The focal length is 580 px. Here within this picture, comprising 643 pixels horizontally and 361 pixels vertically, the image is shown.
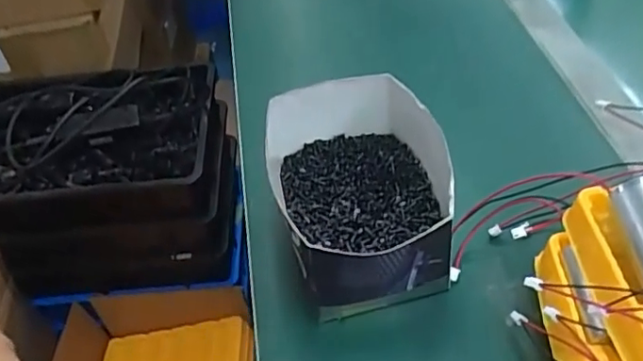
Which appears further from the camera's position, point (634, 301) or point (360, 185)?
point (360, 185)

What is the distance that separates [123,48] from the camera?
124.6 cm

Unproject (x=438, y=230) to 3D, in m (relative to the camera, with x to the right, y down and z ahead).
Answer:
(0.067, 0.029, 0.333)

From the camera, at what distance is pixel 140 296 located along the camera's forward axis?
0.905 metres

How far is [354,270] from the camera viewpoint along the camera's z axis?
33.4 cm

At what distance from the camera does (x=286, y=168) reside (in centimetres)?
44.1

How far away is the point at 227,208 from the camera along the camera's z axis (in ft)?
2.994

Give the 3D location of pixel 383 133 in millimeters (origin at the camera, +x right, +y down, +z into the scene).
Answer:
(48, -37, 454)

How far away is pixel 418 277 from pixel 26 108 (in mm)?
730

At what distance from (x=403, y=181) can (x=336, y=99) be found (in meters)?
0.079

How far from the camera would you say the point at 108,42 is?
2.951 ft

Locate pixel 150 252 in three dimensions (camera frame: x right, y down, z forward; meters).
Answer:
(-0.258, 0.108, 0.880)

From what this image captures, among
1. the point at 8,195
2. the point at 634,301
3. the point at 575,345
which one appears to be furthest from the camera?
the point at 8,195

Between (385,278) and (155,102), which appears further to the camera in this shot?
(155,102)

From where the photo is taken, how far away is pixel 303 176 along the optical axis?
1.419 feet

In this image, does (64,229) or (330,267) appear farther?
(64,229)

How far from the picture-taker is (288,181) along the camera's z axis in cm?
42.9

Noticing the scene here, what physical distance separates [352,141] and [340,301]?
14.2 centimetres

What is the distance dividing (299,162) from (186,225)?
42.2cm

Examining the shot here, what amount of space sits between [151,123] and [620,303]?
2.362 ft

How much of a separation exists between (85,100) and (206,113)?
169mm

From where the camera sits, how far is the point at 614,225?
1.071ft

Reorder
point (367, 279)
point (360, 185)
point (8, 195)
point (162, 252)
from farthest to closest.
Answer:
point (162, 252)
point (8, 195)
point (360, 185)
point (367, 279)
